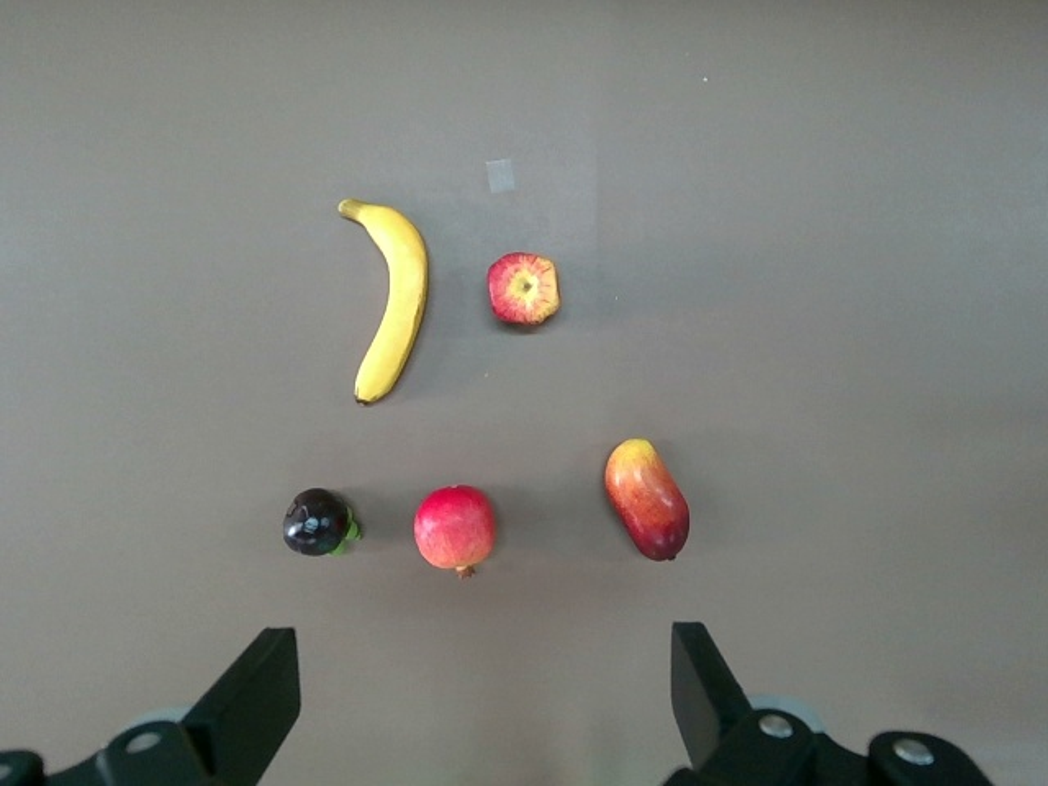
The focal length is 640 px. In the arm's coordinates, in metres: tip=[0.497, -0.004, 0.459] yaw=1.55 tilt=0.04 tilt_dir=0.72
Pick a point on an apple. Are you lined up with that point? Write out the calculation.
Apple: at (524, 290)
Where the gripper would land: (507, 408)
Gap right in the image ~ 0.019 m
Gap up in the image ~ 0.113 m
Image right, in the arm's axes = (cos(yaw), sin(yaw)) = (cos(1.55), sin(1.55)) = (0.021, 1.000)
Image up, in the arm's axes = (-sin(yaw), cos(yaw)) = (-1.000, 0.021)
Move = gap right * image right + gap up * image up = 0.019 * (0.021, 1.000) + 0.113 * (-1.000, 0.021) = (-0.113, 0.021) m
Target = tip + move = (0.497, -0.004) + (-0.113, 0.021) = (0.384, 0.017) m
Distance to move = sqrt((-0.113)**2 + 0.021**2) = 0.115 m
Lined up (within 0.02 m)? 0.115 >= 0.02, so no
